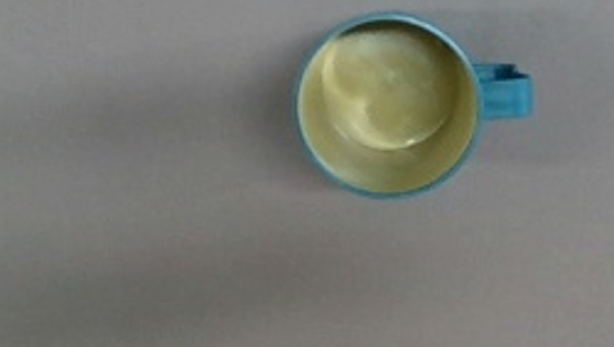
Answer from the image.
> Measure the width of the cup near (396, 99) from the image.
0.099 meters
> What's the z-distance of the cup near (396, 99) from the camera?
0.506 meters
